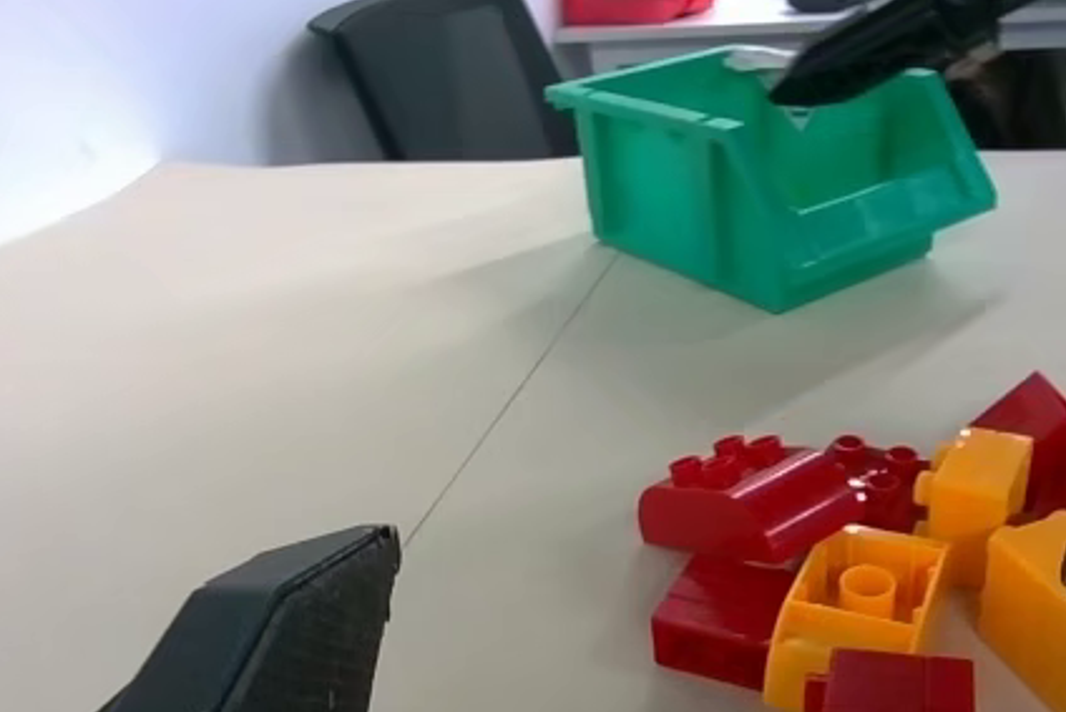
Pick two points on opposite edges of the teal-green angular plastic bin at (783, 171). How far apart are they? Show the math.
True size ≈ 20.9 cm
Edge pixels: (591, 215), (963, 131)
Apparent size = √((963 - 591)² + (215 - 131)²) = 381 px
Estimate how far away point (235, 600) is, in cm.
7.4
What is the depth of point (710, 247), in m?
0.504
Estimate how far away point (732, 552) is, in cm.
29.2
